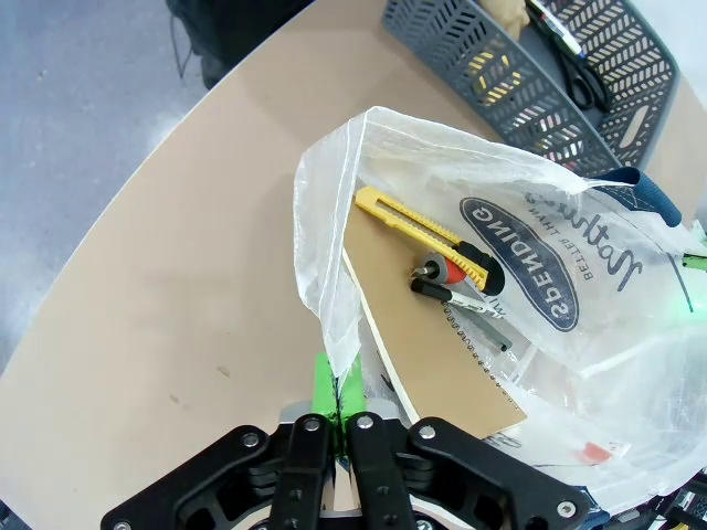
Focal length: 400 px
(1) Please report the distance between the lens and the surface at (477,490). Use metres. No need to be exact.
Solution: The z-distance from the camera to the surface at (477,490) is 0.08 m.
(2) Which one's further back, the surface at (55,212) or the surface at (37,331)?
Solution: Checking the surface at (55,212) against the surface at (37,331), the farther from the camera turns out to be the surface at (55,212).
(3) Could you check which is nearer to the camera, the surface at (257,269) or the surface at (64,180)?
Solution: Of the surface at (257,269) and the surface at (64,180), the camera is closer to the surface at (257,269).
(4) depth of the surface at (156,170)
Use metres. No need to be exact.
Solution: The distance from the camera to the surface at (156,170) is 0.34 m.
